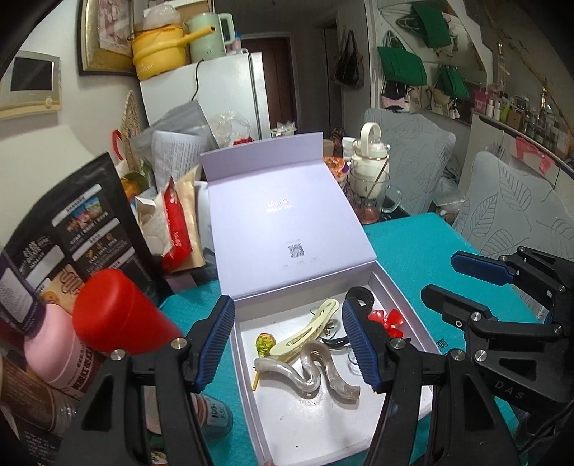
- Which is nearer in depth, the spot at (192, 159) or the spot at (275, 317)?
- the spot at (275, 317)
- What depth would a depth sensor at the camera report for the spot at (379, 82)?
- roughly 133.4 centimeters
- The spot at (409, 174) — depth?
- roughly 65.7 centimeters
